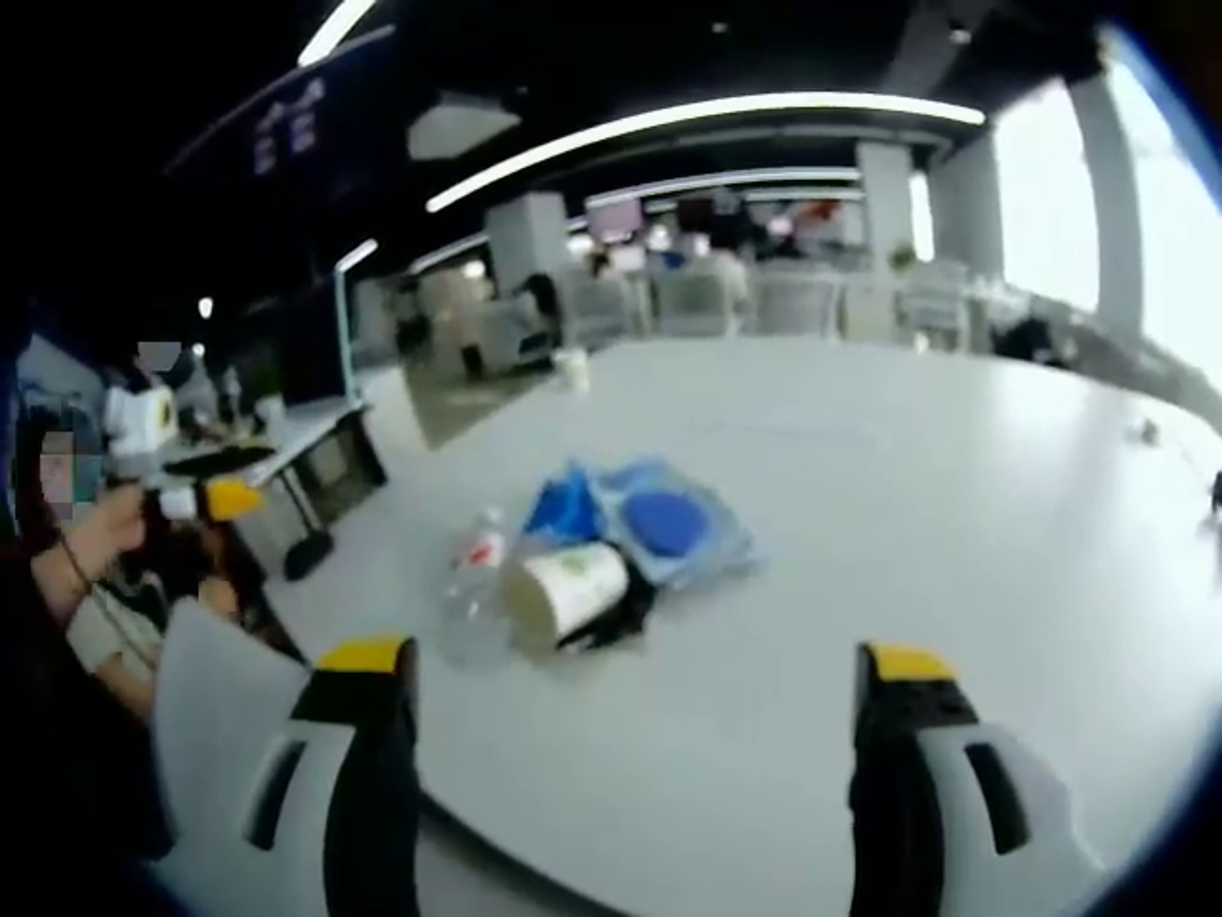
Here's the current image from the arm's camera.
Q1. If the long white strip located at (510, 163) and the white paper cup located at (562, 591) were slid sideways until both sat on one line of sight from the camera, which would block the view of the other, the white paper cup or the long white strip?
A: the long white strip
B: the white paper cup
A1. B

Q2. Taking image rows numbered from the bottom, is the row of the white paper cup minus the row of the long white strip positive or negative?
A: positive
B: negative
A2. B

